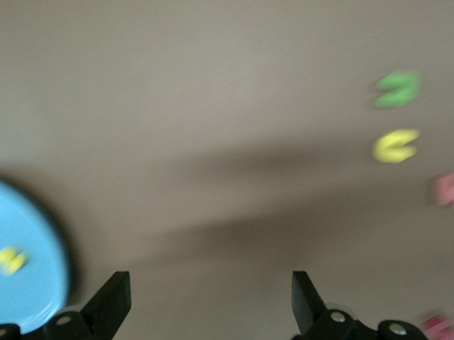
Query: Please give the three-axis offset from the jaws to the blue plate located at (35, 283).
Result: Left by 185mm, down by 59mm, forward by 106mm
